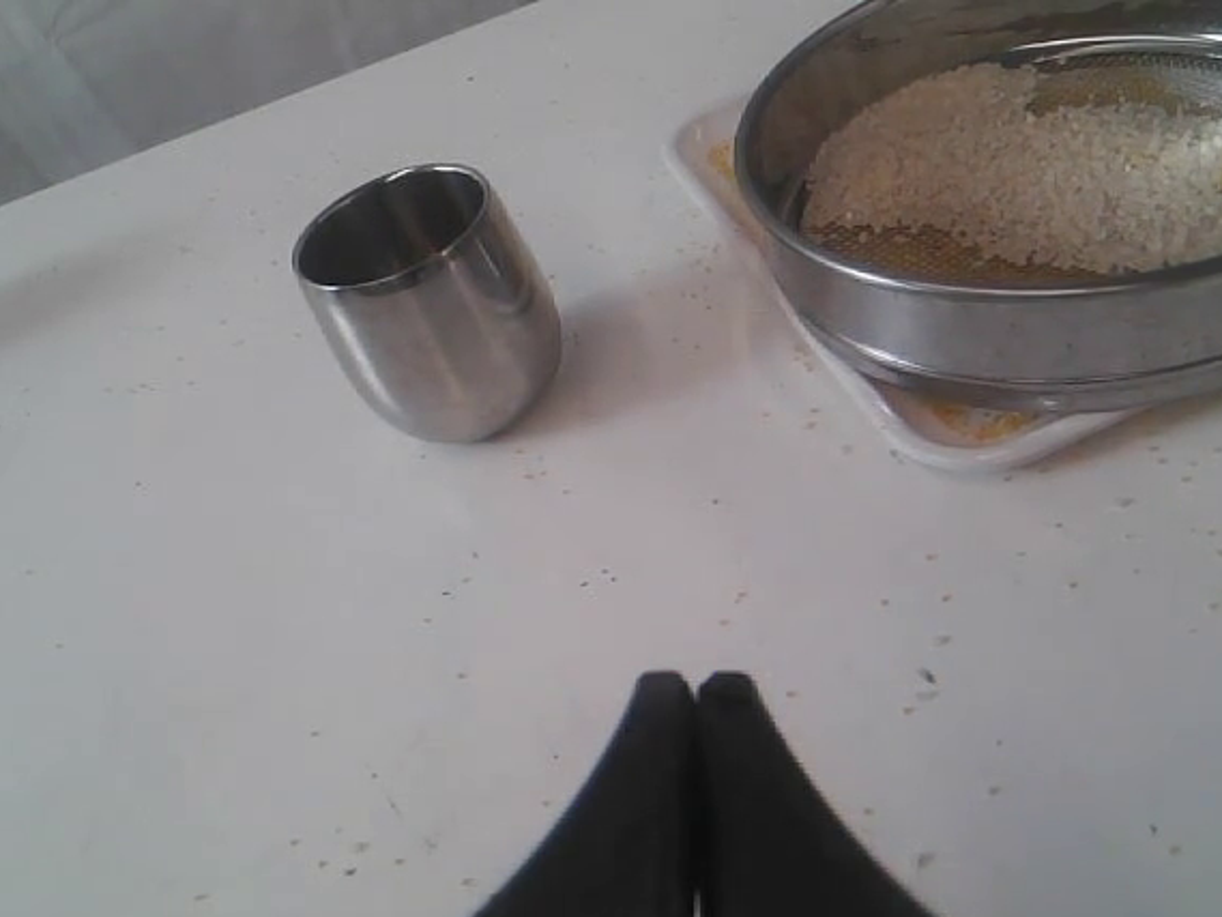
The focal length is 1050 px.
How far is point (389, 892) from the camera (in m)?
0.261
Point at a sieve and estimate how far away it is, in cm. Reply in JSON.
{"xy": [913, 310], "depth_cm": 28.0}
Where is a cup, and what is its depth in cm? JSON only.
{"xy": [422, 284], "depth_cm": 31.8}
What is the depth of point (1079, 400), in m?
0.290
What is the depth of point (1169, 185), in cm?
35.2
